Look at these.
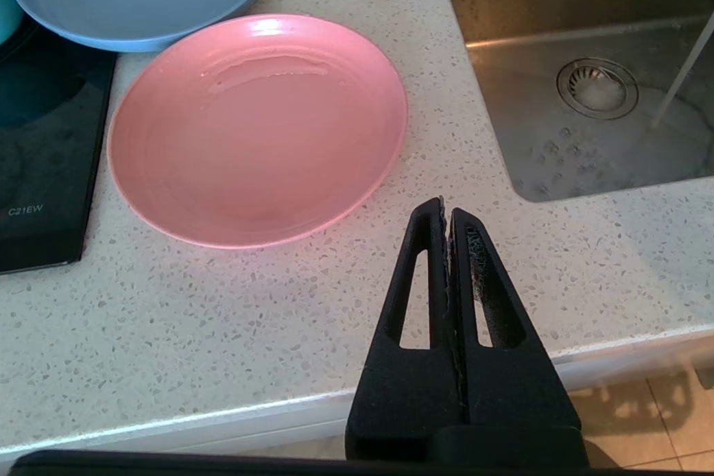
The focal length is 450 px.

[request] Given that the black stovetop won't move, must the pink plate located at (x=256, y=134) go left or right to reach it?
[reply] Left.
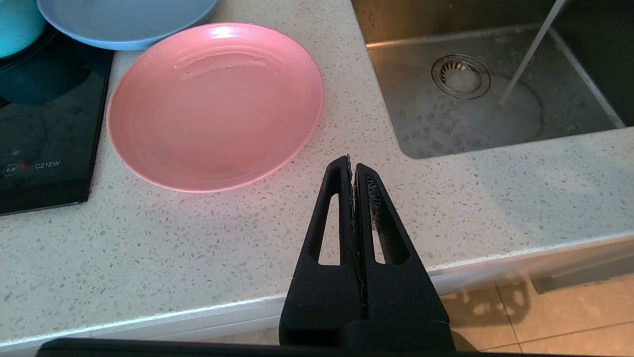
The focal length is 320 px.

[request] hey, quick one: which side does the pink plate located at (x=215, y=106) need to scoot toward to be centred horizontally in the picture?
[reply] Right.
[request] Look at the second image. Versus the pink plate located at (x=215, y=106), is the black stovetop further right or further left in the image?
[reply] Left.
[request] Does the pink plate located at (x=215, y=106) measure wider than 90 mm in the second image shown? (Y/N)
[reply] Y.
